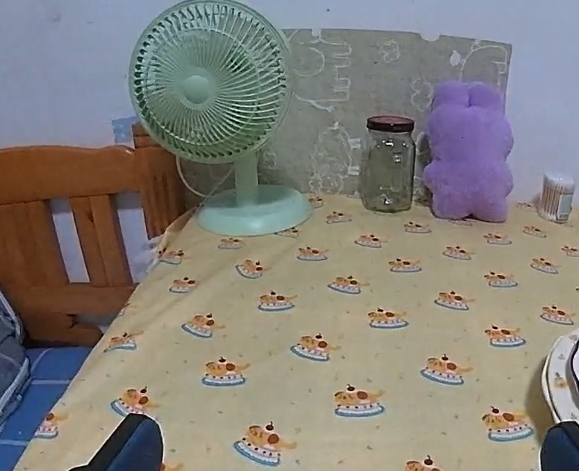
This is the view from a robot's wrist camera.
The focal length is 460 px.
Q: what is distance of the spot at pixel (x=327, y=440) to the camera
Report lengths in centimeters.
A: 29.6 centimeters or so.
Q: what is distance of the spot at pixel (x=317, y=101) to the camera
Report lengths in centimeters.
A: 73.2 centimeters or so.
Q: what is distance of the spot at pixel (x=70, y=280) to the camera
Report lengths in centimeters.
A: 91.5 centimeters or so.
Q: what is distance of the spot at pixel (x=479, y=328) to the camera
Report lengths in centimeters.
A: 40.4 centimeters or so.
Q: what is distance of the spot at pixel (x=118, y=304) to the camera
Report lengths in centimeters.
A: 89.9 centimeters or so.
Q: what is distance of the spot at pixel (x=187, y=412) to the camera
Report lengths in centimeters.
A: 32.8 centimeters or so.
